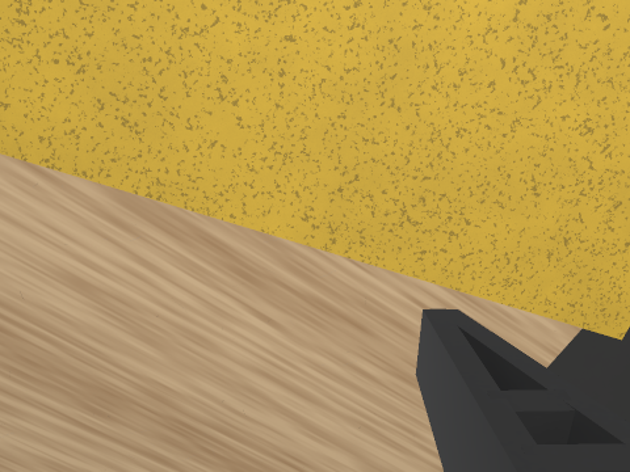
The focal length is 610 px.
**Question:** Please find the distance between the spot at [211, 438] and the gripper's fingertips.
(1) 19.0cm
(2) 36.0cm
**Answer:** 2

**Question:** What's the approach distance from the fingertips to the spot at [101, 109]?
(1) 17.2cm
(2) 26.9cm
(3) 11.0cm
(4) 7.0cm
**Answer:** 2

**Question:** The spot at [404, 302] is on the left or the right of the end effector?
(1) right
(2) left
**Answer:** 1

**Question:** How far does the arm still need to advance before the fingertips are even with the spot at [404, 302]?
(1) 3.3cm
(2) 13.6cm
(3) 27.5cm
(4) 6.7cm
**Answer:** 3

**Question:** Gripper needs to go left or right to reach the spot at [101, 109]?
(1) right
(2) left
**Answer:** 2

